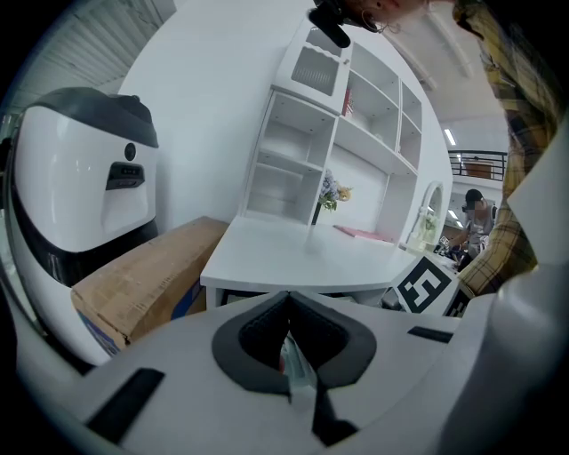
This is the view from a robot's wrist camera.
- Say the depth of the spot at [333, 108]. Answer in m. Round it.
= 0.42
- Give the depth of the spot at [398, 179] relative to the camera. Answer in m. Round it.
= 0.78
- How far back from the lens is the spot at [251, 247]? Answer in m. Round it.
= 0.25
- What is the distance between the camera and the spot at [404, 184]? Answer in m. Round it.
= 0.73
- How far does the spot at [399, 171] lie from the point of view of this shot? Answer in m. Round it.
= 0.72
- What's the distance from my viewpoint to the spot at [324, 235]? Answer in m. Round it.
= 0.52
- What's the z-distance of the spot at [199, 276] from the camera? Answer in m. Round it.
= 0.30
